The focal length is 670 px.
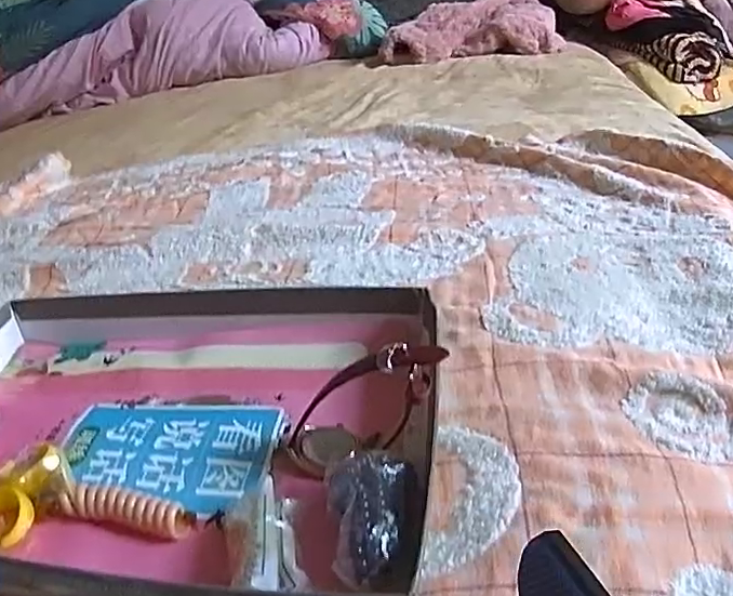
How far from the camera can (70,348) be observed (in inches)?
17.25

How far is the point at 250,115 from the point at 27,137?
546 millimetres

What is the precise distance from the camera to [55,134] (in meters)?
1.260

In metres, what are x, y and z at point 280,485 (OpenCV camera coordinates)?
(-0.041, 0.091, 0.312)

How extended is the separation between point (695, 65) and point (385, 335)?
138.6 cm

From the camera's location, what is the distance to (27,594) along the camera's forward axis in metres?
0.238

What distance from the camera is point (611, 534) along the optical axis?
0.863ft

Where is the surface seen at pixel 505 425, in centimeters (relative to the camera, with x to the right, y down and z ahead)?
(7.3, 6.4, 33.5)

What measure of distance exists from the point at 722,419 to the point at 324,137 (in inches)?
25.79

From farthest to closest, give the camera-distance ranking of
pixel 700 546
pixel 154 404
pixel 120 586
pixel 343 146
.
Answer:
pixel 343 146, pixel 154 404, pixel 700 546, pixel 120 586

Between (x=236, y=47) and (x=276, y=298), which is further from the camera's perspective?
(x=236, y=47)

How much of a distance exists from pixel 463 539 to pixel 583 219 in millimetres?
394

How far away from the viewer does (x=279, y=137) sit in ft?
3.089

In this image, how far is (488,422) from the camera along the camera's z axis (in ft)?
1.112

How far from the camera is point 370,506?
254mm

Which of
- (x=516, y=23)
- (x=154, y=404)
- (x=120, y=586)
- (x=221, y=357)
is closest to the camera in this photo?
(x=120, y=586)

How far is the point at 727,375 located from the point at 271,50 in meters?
1.366

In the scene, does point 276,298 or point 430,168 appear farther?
point 430,168

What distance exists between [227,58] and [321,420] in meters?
1.321

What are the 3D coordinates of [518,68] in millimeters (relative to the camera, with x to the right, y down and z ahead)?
(315, -458, 1260)

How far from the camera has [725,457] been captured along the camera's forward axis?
0.979 ft

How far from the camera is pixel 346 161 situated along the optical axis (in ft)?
2.559
